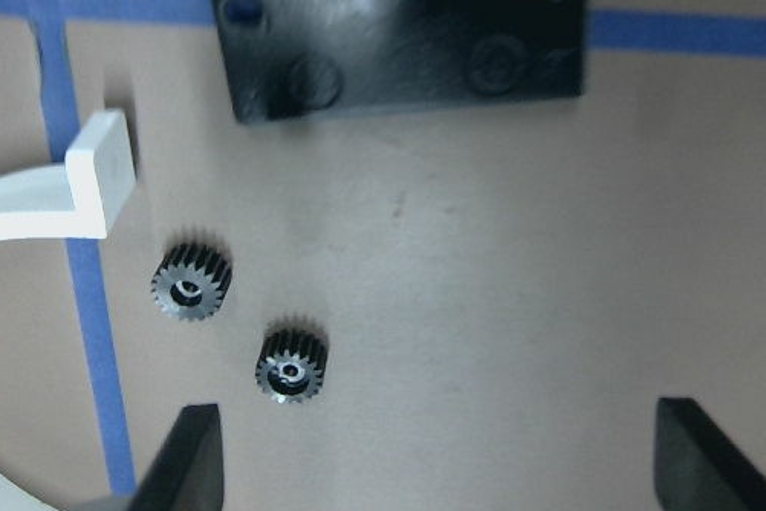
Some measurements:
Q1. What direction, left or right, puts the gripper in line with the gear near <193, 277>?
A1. left

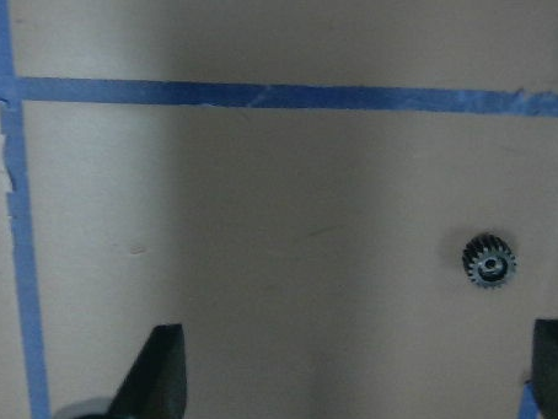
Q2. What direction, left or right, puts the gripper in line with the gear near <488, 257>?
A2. right

